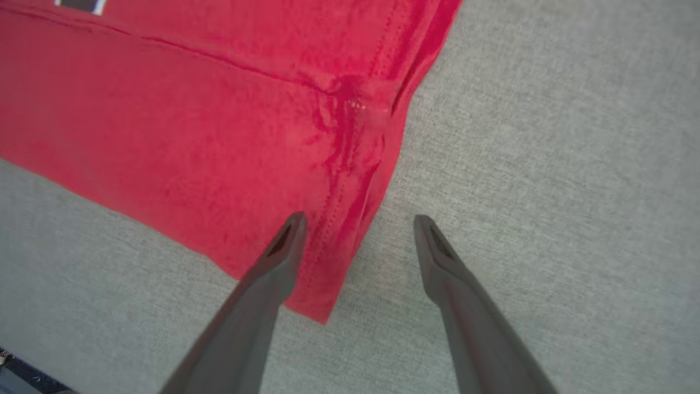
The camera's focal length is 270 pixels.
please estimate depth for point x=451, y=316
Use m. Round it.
~0.07 metres
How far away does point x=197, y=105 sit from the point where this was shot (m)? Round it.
~0.11 metres
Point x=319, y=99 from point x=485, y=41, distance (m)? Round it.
~0.07 metres
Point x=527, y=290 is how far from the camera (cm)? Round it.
~12 centimetres
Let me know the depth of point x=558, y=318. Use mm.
~115 millimetres
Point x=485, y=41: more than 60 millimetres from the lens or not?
Yes
